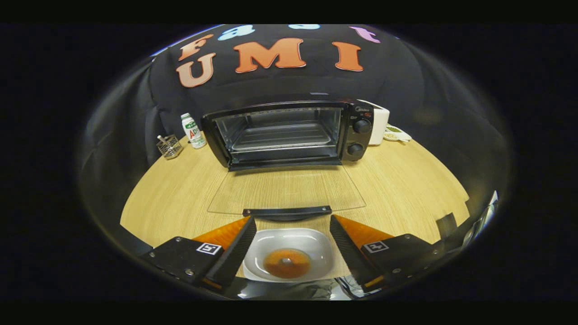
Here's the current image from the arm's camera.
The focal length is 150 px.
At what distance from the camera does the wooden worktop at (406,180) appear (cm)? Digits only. 29.6
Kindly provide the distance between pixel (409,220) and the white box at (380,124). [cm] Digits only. 33.5
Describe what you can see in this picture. A wide, round fisheye view shows a light wooden table with a black appliance on it, its glass door folded down. A white dish with something orange-brown in it sits between the gripper's two fingers, and a small bottle and a clear container stand at the left. Behind the table is a dark cloth with big colourful letters on it.
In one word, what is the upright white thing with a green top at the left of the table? Bottle
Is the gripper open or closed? It's open
